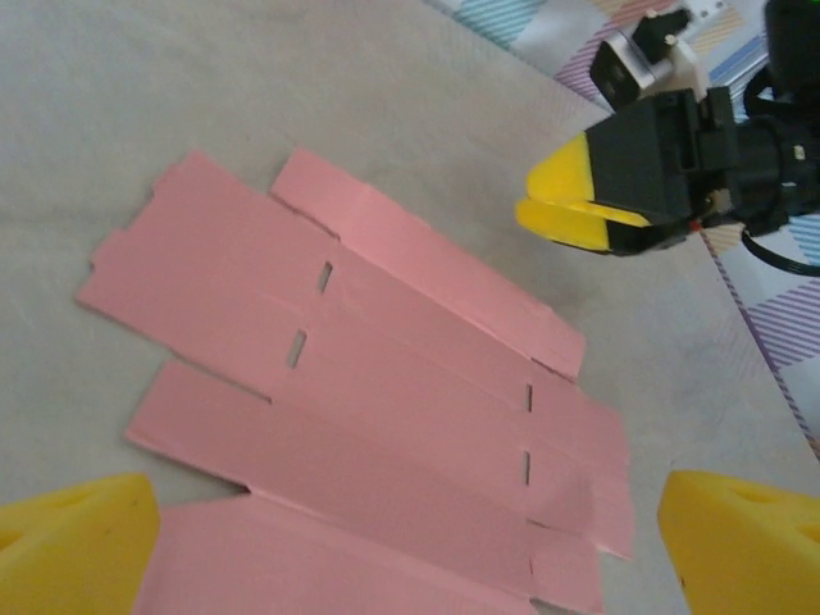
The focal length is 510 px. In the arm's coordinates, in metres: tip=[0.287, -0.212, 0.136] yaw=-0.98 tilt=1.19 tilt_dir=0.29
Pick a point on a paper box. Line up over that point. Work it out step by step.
Paper box: pixel (385, 385)
Where the gripper would land: (206, 579)
Offset right in the picture ≈ 0.067 m
Offset up in the picture ≈ 0.091 m
Picture right, in the arm's axes = (cos(yaw), sin(yaw)) = (cos(-0.98), sin(-0.98)) = (0.557, -0.830)
Picture up, in the arm's axes = (-sin(yaw), cos(yaw)) = (0.830, 0.557)
Move = offset right * picture right + offset up * picture up = 0.067 * (0.557, -0.830) + 0.091 * (0.830, 0.557) = (0.113, -0.005) m
New position = tip + move = (0.287, -0.212) + (0.113, -0.005) = (0.400, -0.217) m
Length of the move = sqrt(0.113^2 + (-0.005)^2) = 0.113 m
Lined up to begin with (within 0.02 m)? 0.113 >= 0.02, so no
